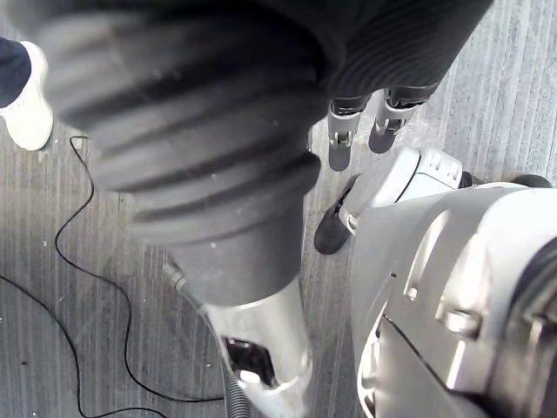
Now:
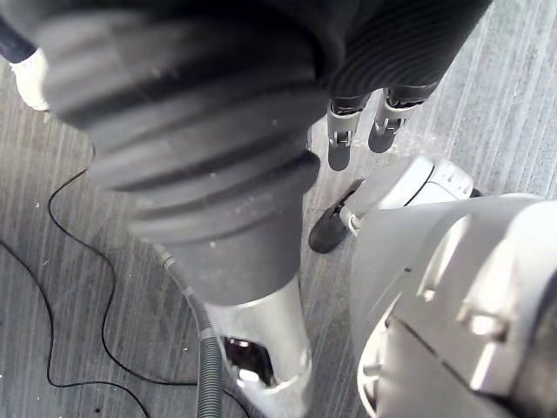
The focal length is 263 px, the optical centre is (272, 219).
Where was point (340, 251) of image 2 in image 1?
[347, 250]
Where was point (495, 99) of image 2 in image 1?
[483, 77]
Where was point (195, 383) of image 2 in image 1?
[222, 397]
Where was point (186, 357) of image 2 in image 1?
[210, 373]
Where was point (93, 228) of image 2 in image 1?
[102, 259]
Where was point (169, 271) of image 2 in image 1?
[181, 291]
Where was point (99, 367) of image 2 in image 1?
[127, 393]
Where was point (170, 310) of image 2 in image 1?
[188, 329]
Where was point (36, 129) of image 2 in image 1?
[33, 169]
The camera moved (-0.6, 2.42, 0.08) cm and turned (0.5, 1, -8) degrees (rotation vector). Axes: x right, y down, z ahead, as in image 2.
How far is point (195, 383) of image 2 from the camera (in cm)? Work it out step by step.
Match in image 1: (222, 397)
Lens distortion: small
Without the rotation = (222, 397) rotated by (-0.5, -1, 8) degrees = (192, 392)
Disparity in y = 392 − 383 = 9 px, too small to triangulate
Depth by eye ≈ 65.8 cm
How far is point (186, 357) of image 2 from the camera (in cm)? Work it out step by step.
Match in image 1: (210, 373)
Lens distortion: small
Without the rotation = (210, 373) rotated by (-0.5, -1, 8) degrees = (184, 366)
Disparity in y = 366 − 357 = 9 px, too small to triangulate
Depth by eye ≈ 65.9 cm
